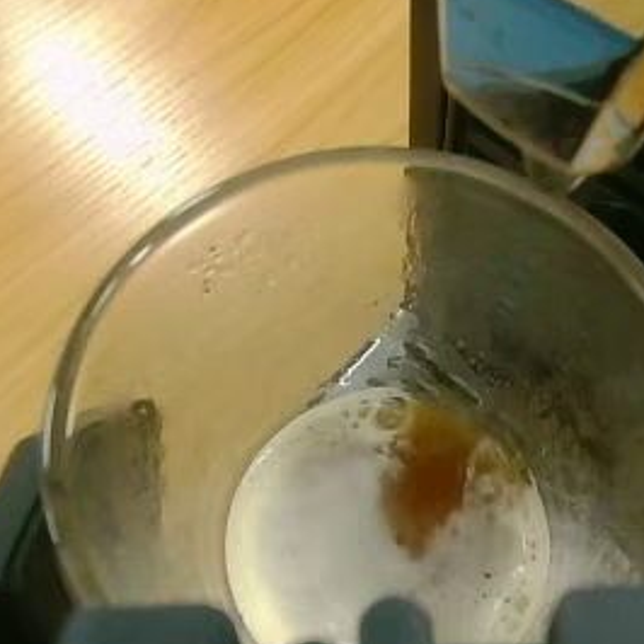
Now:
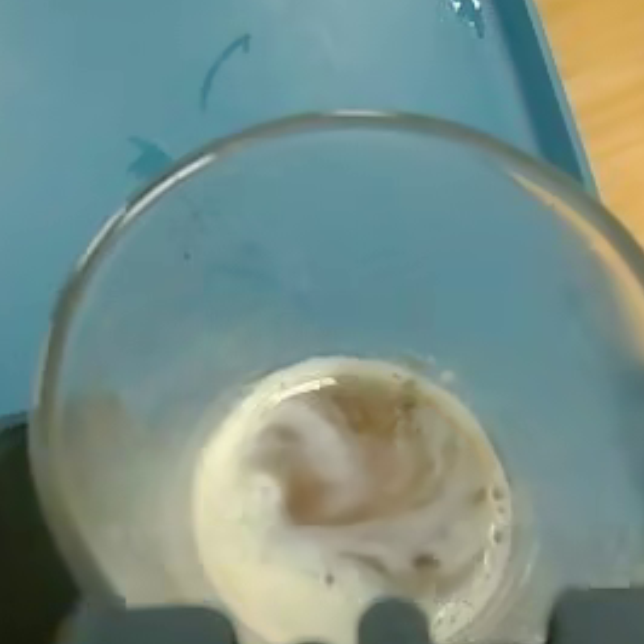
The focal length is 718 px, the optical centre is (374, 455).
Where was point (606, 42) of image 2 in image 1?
out of view
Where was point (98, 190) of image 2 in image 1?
out of view
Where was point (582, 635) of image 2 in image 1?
on the gripper
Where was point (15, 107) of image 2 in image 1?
out of view
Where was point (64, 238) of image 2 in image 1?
out of view
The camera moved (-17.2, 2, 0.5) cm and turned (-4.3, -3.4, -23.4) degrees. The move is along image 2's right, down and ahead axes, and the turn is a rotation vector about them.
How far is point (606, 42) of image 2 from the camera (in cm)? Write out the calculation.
Same point in image 1: out of view, so can't triangulate
Estimated depth ≈ 20.2 cm
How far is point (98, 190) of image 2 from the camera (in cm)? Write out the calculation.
Same point in image 1: out of view, so can't triangulate
Estimated depth ≈ 17.6 cm
